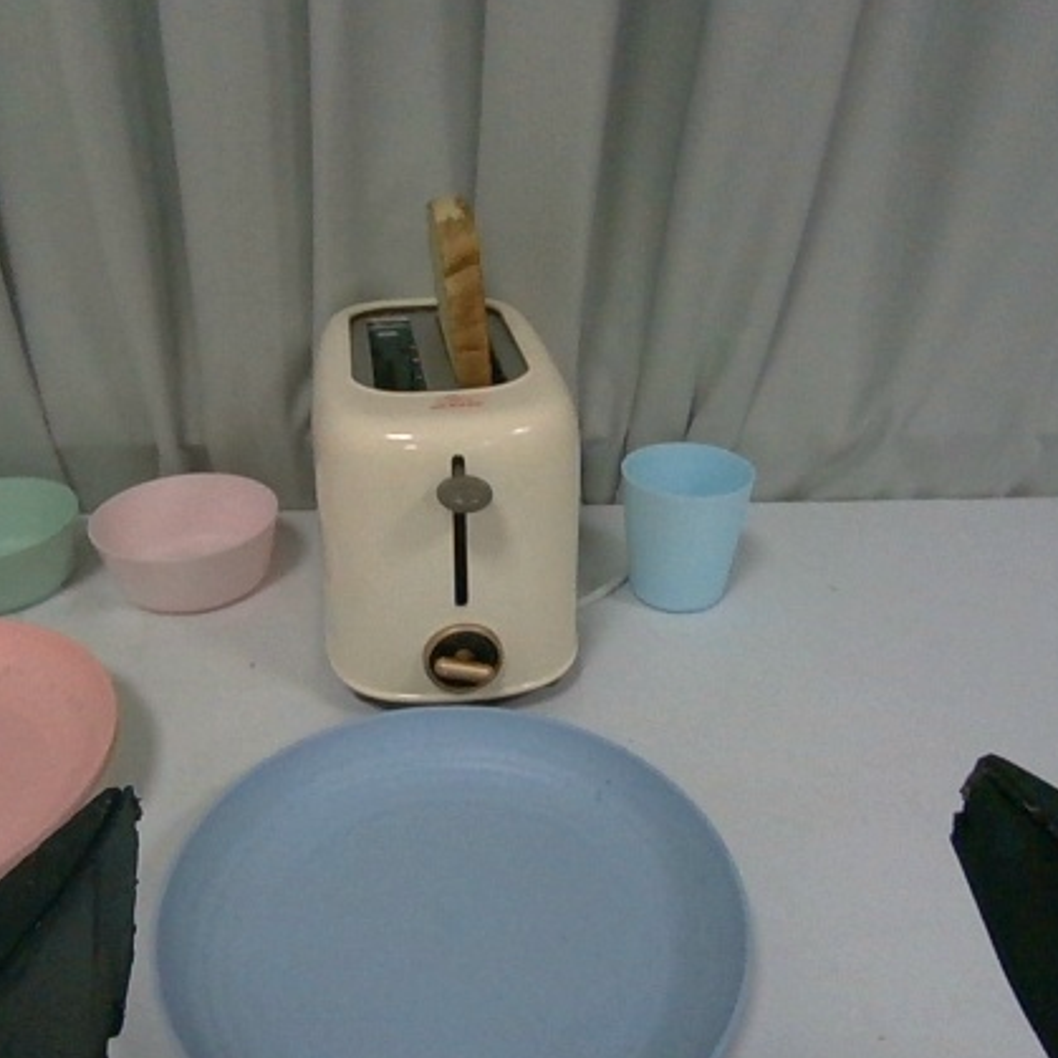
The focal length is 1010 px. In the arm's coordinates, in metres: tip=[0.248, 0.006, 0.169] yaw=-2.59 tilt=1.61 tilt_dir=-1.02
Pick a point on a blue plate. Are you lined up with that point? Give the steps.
Blue plate: at (453, 927)
Going straight down, the gripper lands: below the picture
Offset right in the picture ≈ -0.006 m
Offset up in the picture ≈ 0.207 m
Picture right, in the arm's axes = (cos(yaw), sin(yaw)) = (cos(-2.59), sin(-2.59)) = (-0.852, -0.524)
Picture up, in the arm's axes = (-sin(yaw), cos(yaw)) = (0.524, -0.852)
Move = offset right * picture right + offset up * picture up = -0.006 * (-0.852, -0.524) + 0.207 * (0.524, -0.852) = (0.114, -0.173) m
Goal = tip + move = (0.248, 0.006) + (0.114, -0.173) = (0.362, -0.167) m
Distance to move = sqrt(0.114^2 + (-0.173)^2) = 0.207 m
Lined up (within 0.02 m)? 0.207 >= 0.02, so no
